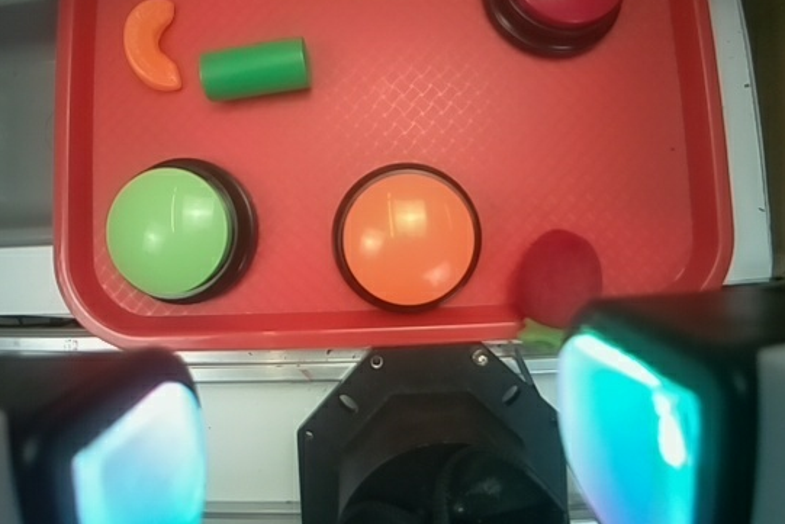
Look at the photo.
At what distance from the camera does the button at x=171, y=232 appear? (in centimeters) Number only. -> 25.9
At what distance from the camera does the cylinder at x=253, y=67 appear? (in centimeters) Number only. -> 27.3
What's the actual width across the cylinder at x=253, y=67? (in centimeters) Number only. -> 2.9
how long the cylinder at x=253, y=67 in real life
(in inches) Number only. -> 2.5
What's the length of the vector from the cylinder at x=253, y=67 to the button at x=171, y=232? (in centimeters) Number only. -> 10.4
